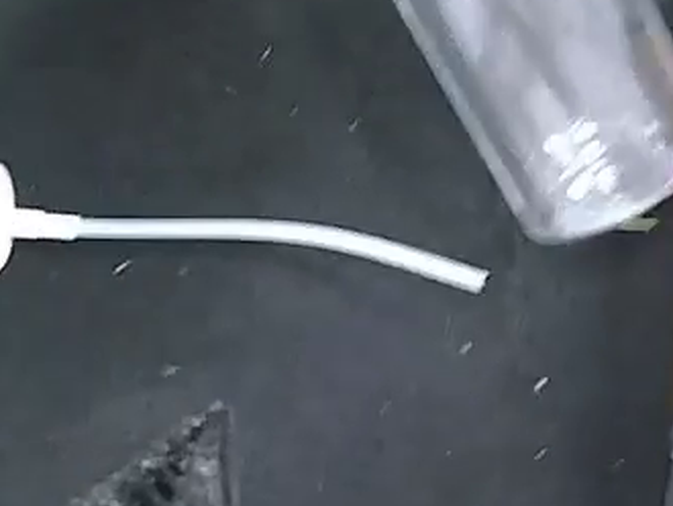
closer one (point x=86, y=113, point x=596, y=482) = Point x=86, y=113
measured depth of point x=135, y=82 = 21 cm
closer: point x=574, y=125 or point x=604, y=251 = Point x=574, y=125
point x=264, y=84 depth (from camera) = 21 cm
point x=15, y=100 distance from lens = 21 cm
